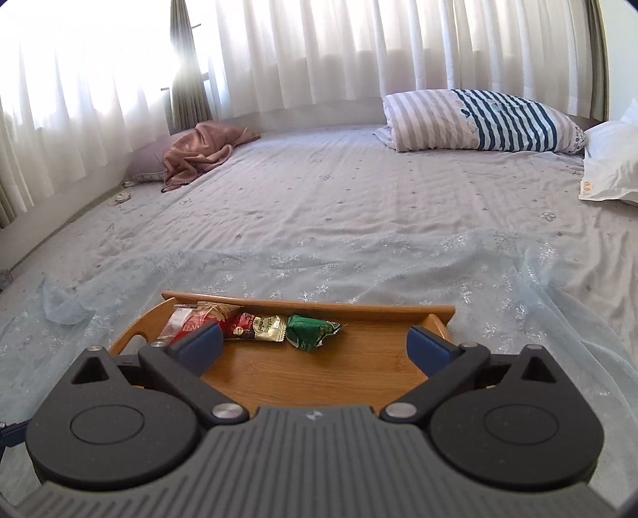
[request] farther from camera: the striped pillow seen at column 479, row 122 or the sheer pale-blue cloth seen at column 399, row 259?
[reply] The striped pillow
[request] What's the depth of the small cream sachet seen at column 270, row 328 in this frame?
[reply] 31.4 cm
[request] Estimate the distance from the camera to the wooden tray seen at column 311, row 375.
[reply] 26.6 cm
[request] Depth reading at the pink cloth seen at column 199, row 154?
[reply] 108.3 cm
[request] Give me the depth of the spot at column 270, row 355.
[reply] 29.2 cm
[request] What's the distance to the green packet seen at column 313, row 331 from the camera position?
[reply] 28.6 cm
